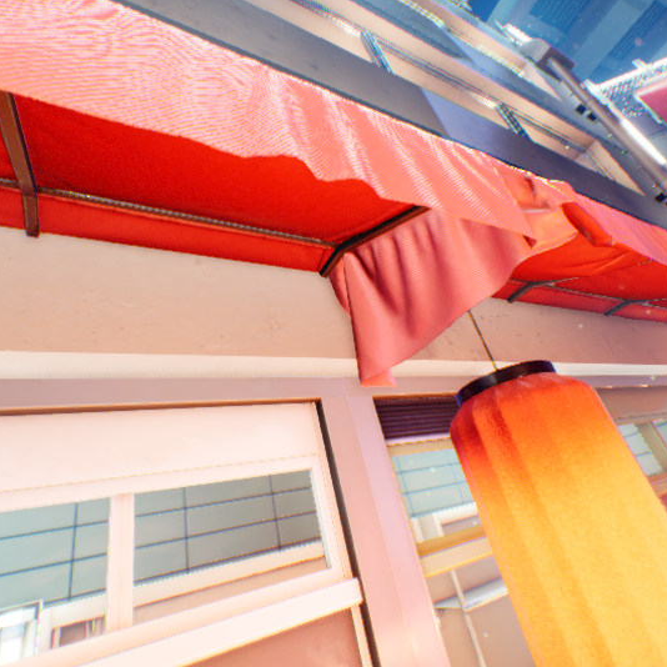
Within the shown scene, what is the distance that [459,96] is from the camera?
6.42 meters

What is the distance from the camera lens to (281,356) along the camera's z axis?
1631 mm

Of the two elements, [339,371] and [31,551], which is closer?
[339,371]

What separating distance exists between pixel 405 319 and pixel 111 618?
1297 millimetres

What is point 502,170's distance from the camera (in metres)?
1.13

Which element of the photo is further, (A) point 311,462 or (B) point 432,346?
(B) point 432,346

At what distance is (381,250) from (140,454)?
117 cm

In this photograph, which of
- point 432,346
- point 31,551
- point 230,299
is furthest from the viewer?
point 31,551

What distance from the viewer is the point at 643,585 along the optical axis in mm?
893

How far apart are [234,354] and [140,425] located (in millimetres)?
402

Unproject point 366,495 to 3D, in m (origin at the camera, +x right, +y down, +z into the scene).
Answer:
(0.13, 0.64, 1.63)

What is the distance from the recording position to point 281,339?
168 cm

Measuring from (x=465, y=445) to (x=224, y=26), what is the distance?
3.39 metres

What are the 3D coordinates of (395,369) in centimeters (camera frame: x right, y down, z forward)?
(31, 18, 205)

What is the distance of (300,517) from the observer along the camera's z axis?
3338 millimetres

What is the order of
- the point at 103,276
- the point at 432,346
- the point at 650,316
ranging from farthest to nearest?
the point at 650,316, the point at 432,346, the point at 103,276

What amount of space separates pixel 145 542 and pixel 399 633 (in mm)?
2046

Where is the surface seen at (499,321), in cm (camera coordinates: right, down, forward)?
(106, -8, 257)

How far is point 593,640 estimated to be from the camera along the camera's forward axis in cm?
89

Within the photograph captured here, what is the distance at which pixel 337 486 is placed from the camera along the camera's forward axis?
162 centimetres

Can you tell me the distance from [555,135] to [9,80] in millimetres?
9137

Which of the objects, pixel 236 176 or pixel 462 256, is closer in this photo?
pixel 236 176

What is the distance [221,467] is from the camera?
1483mm
